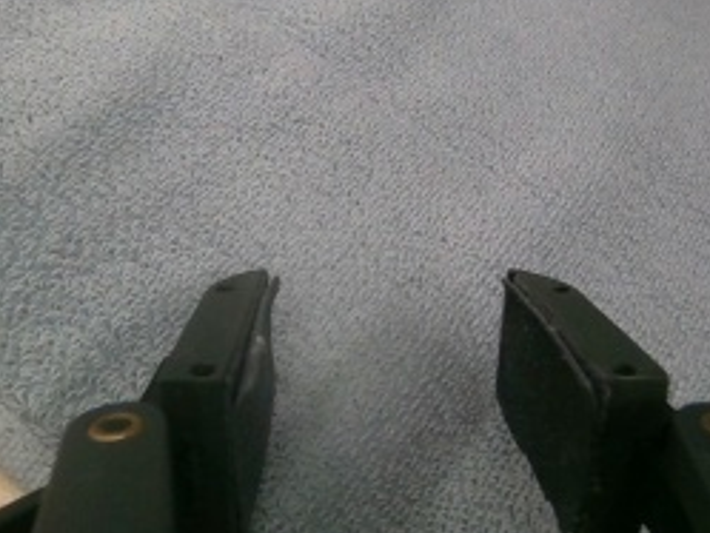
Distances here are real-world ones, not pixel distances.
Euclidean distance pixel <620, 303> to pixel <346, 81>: 9.0 centimetres.
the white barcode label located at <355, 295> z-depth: No white barcode label in this image.
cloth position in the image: <394, 112>
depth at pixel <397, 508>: 9.9 centimetres.
